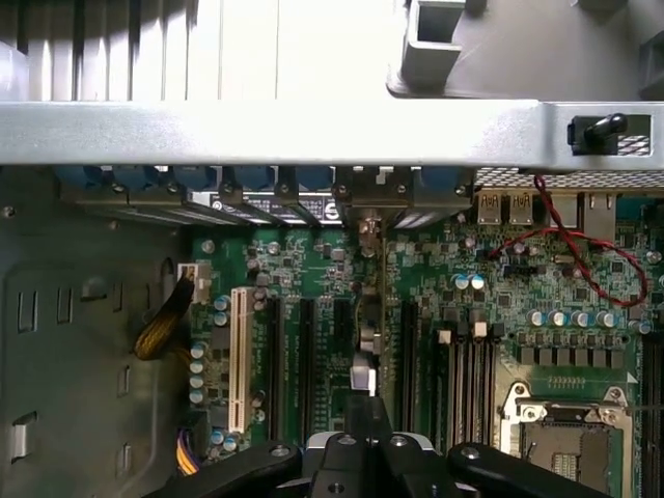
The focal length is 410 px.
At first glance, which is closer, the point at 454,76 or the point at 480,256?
the point at 480,256

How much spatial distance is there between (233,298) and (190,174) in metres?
0.120

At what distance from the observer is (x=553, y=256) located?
245mm

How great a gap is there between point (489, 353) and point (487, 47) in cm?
19.6

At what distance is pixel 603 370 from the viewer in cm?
24.3

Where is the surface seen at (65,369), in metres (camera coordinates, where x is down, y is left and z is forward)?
(0.045, 0.103, 0.157)

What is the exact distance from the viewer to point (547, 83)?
0.855 feet

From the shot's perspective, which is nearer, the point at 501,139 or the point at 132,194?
the point at 501,139

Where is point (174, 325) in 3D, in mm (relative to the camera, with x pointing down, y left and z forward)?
(34, 74, 193)

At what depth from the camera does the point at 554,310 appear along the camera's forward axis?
0.244 m

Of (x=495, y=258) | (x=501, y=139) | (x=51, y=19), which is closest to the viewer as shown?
(x=501, y=139)

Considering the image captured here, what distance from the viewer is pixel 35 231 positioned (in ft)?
0.460

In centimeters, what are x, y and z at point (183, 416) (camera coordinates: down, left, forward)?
(10.3, 9.4, 25.7)

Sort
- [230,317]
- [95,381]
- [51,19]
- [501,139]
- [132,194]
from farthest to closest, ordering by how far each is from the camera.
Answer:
[51,19] → [230,317] → [95,381] → [132,194] → [501,139]

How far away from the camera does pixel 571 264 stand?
24.4cm

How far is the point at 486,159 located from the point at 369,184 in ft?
0.161

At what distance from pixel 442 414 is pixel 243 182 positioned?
189 mm

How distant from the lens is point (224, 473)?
0.091m

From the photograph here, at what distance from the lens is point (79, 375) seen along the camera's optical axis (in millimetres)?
166

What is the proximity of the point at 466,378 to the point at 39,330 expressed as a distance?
8.46 inches

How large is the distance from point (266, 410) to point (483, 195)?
183 millimetres

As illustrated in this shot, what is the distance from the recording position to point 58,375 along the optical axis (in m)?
0.153

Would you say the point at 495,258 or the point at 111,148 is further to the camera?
the point at 495,258
